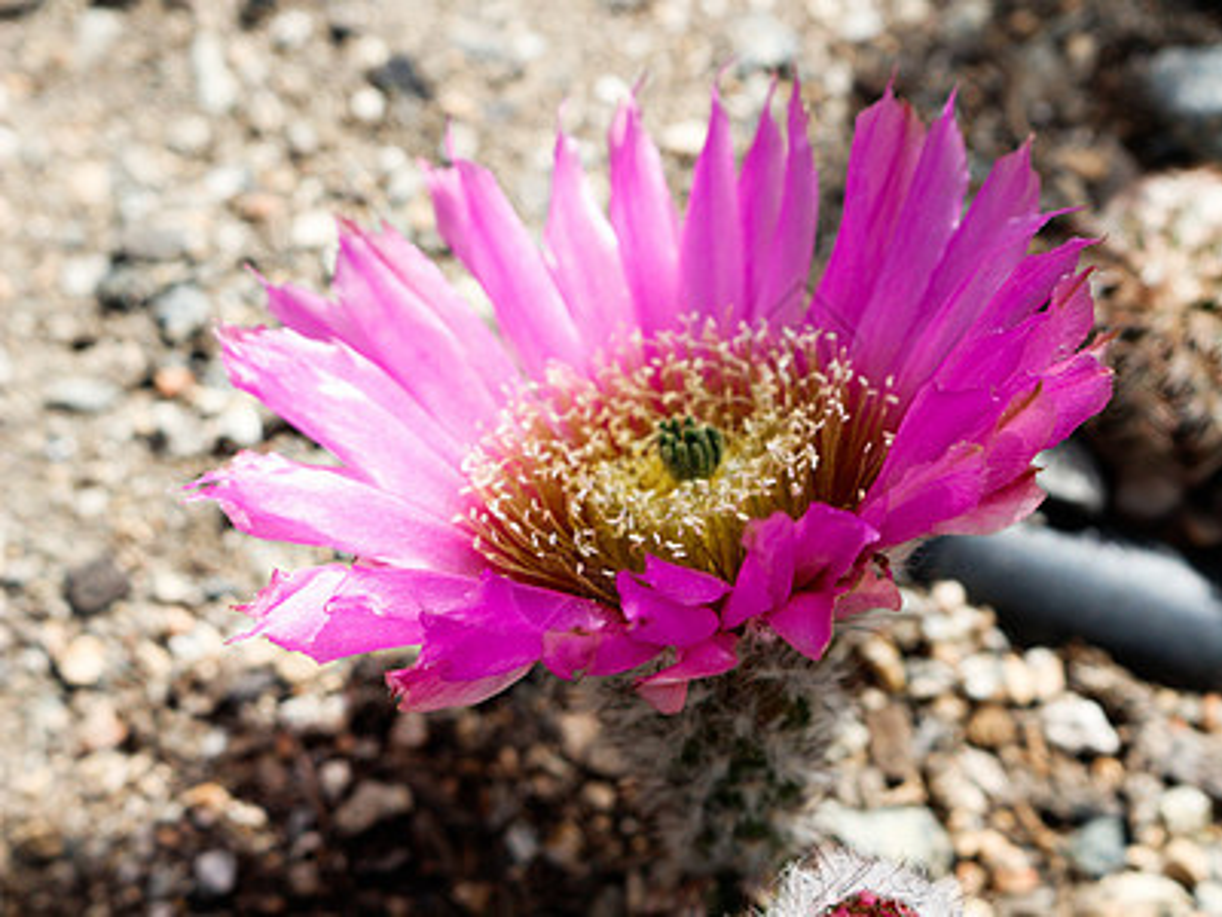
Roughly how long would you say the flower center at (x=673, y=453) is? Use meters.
0.037 metres
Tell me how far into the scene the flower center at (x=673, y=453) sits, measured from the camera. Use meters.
0.167 metres
